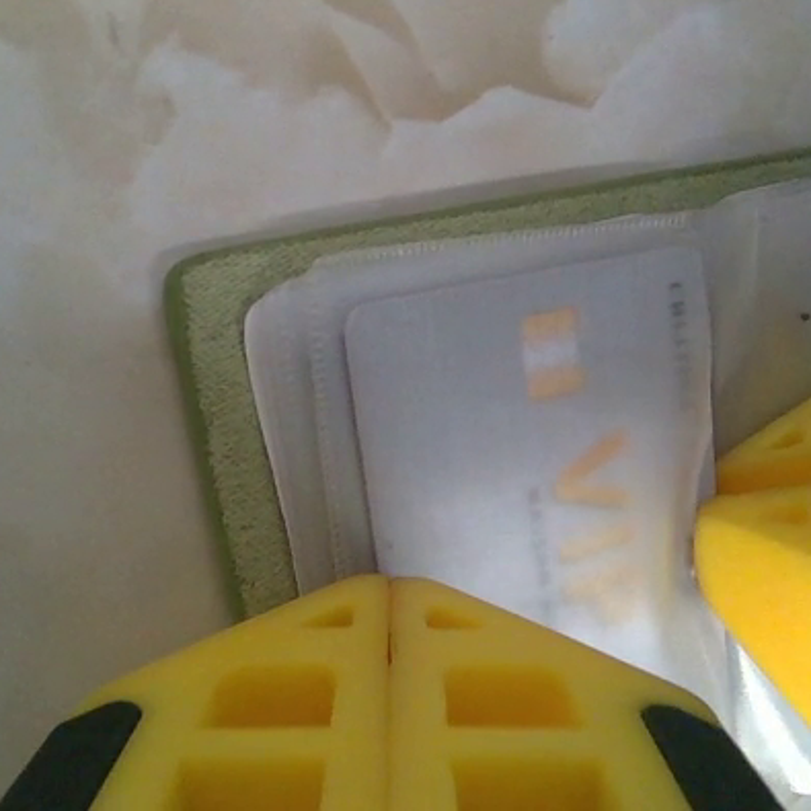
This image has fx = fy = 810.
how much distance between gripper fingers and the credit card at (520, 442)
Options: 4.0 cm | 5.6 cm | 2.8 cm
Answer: 2.8 cm
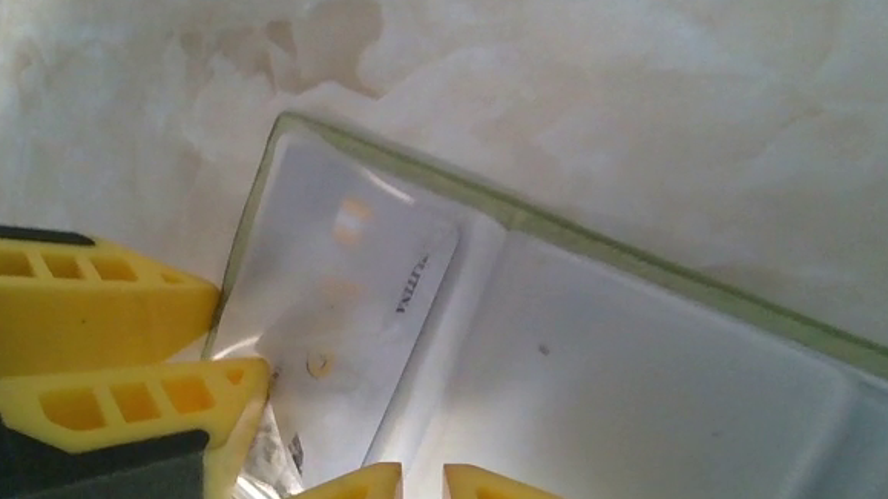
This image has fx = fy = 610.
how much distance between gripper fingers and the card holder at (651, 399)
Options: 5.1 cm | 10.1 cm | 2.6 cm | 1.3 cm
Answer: 5.1 cm
